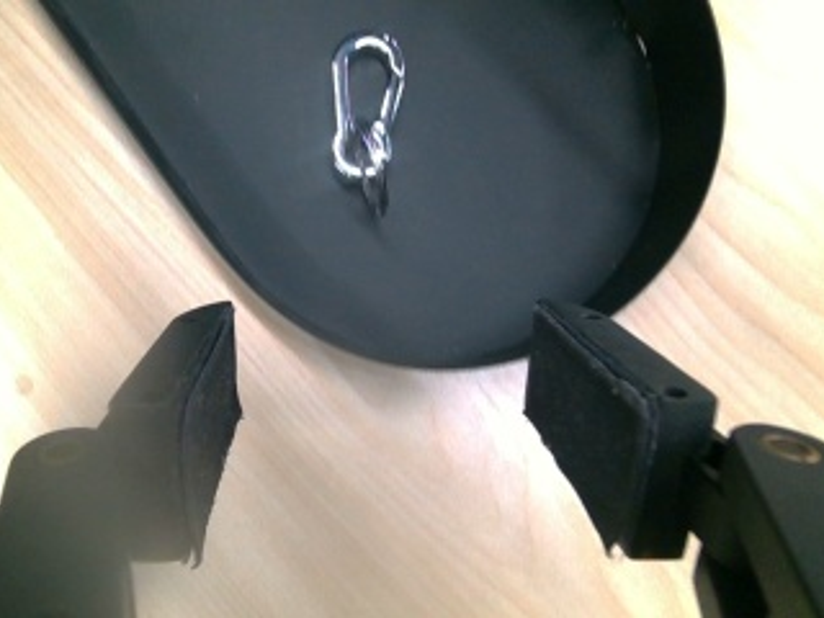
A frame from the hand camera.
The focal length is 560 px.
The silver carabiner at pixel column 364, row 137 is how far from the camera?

18.2 cm.

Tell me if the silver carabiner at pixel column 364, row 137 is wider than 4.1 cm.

No

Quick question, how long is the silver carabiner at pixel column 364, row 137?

About 5.5 cm.

